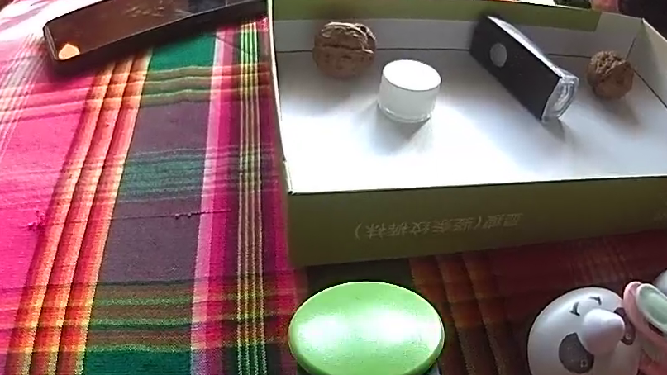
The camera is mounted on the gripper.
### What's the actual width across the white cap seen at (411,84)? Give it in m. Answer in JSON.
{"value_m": 0.026}

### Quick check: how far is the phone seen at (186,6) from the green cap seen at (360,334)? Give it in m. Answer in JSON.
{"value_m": 0.258}

